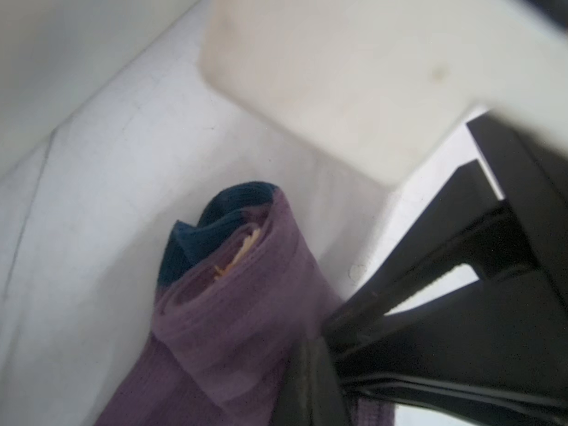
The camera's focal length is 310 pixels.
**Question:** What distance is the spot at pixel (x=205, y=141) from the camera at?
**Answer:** 0.14 m

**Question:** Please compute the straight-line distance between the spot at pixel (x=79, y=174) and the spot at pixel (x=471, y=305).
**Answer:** 0.13 m

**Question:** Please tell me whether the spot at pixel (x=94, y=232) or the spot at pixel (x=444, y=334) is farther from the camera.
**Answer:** the spot at pixel (x=94, y=232)

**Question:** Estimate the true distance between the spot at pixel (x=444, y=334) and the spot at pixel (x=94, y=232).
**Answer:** 0.12 m

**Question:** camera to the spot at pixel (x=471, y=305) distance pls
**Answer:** 0.07 m

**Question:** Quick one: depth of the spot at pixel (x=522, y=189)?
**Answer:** 0.07 m

